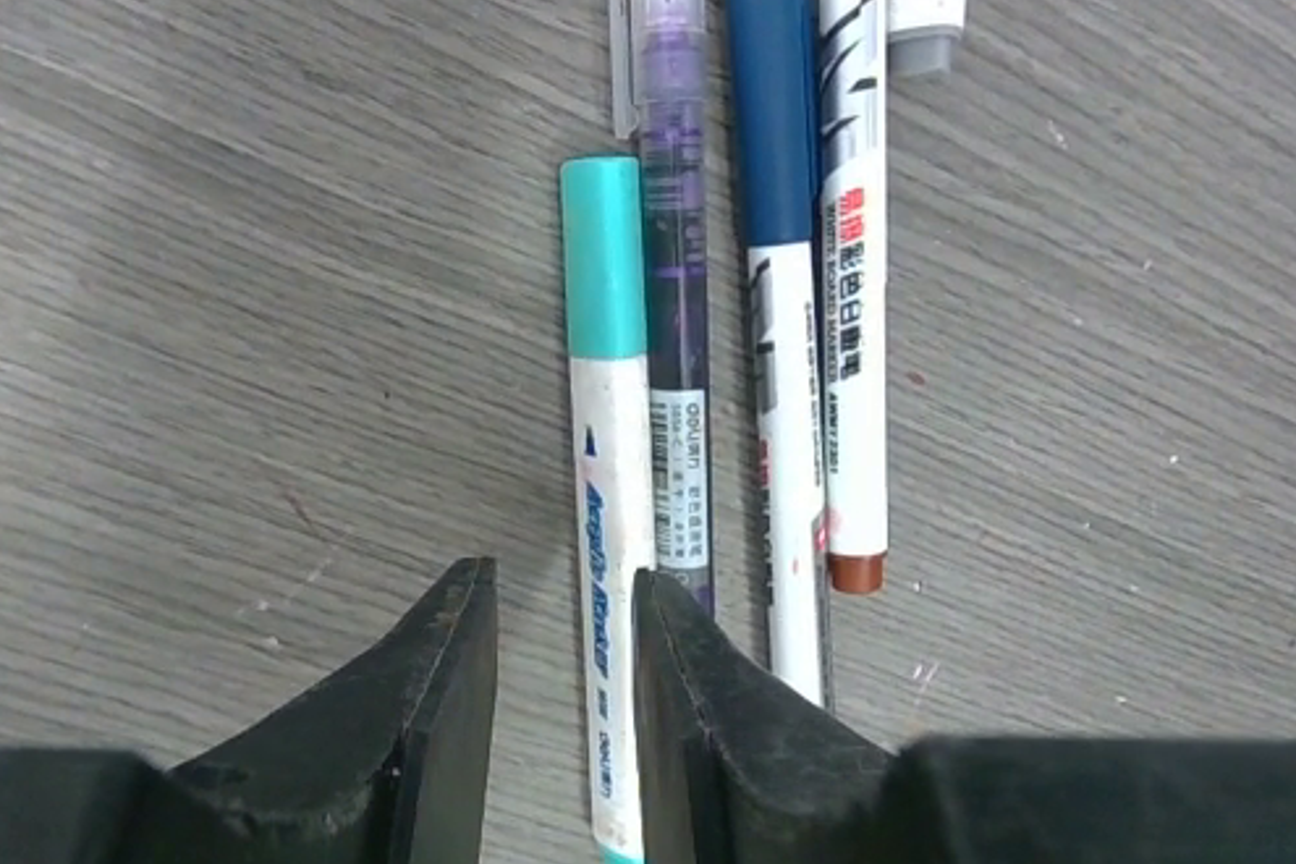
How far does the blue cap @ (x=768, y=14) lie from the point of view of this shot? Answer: 0.151 meters
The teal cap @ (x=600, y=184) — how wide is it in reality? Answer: 0.012 meters
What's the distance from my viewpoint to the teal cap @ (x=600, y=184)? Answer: 0.154 meters
